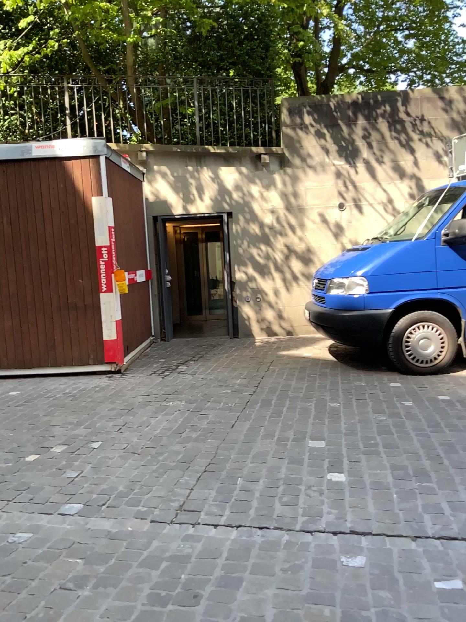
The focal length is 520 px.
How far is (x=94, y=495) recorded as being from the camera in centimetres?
268

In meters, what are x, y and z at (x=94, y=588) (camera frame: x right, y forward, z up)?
(-0.50, 1.86, -1.00)

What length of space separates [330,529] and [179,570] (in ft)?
2.25

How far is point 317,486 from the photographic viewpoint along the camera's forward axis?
2.66 meters

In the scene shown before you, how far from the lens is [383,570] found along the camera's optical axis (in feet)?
6.27

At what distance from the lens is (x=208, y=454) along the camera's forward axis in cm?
316

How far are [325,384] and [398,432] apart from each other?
1.32 meters

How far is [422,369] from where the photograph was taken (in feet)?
16.1

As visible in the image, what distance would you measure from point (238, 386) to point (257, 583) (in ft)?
9.45

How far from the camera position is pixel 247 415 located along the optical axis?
389cm

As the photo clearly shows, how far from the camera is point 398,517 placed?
7.60 feet

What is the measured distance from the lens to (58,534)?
229cm

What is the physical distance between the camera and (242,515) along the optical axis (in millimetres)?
2395

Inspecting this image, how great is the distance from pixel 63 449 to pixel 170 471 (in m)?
0.86

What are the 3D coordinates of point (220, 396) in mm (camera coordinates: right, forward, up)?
(-113, 4441, -748)

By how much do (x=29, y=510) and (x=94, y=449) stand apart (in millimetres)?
783

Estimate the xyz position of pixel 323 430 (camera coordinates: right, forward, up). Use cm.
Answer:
(60, 348, -82)
